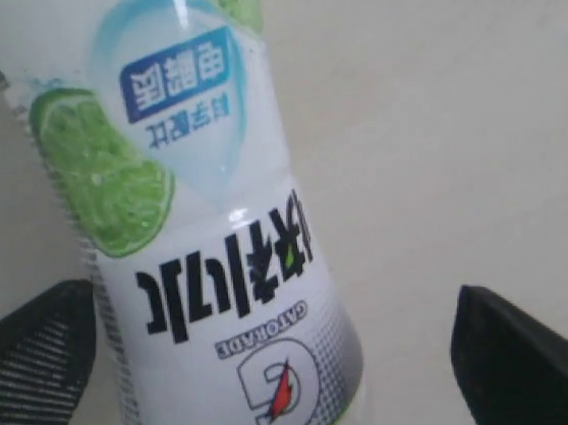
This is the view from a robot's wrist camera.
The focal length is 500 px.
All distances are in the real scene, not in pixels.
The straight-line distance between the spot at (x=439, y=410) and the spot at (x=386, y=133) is 4.3 in.
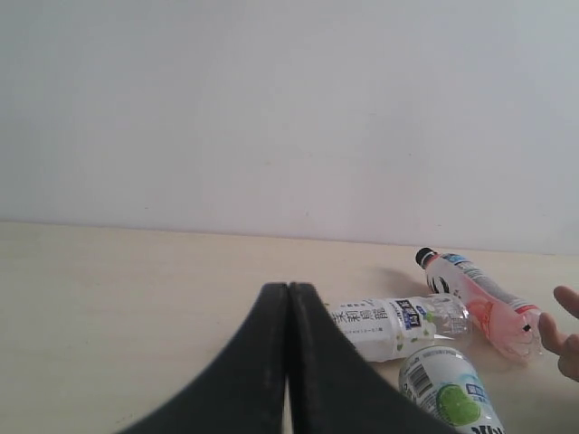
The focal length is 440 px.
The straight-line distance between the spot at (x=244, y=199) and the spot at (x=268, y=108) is 5.8 in.
